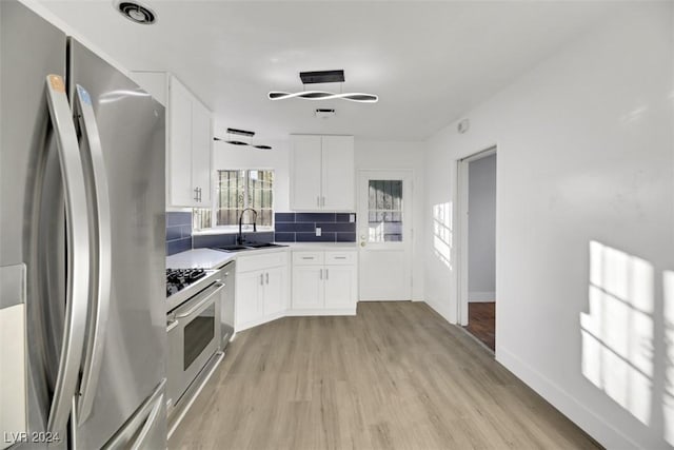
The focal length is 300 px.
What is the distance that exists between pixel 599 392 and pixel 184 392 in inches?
104

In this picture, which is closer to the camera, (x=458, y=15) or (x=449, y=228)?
(x=458, y=15)

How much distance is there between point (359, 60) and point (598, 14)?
143 cm

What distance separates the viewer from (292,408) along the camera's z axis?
83.4 inches

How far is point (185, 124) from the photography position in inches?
108

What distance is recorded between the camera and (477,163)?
190 inches

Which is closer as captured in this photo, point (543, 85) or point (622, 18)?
point (622, 18)

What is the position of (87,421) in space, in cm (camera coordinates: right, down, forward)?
(-65, 51, 79)

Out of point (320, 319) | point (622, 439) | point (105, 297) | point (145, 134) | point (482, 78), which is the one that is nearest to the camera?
point (105, 297)

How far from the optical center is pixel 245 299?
11.5 feet

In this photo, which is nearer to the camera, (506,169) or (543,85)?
(543,85)

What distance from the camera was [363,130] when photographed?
4172mm

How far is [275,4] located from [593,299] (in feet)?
8.40

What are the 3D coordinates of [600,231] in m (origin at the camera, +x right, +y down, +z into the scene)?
(1.58, 0.04, 1.81)

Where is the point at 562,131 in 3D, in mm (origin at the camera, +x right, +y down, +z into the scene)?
(1568, -650, 2100)

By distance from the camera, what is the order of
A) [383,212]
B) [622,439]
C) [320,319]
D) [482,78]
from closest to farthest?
1. [622,439]
2. [482,78]
3. [320,319]
4. [383,212]

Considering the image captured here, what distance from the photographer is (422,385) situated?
7.90 ft

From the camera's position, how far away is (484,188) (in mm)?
4789

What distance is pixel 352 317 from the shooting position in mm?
4031

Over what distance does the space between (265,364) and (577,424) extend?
7.65 ft

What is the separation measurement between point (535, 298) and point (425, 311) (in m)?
2.06

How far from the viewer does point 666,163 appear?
1482 mm

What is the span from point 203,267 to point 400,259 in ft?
10.2
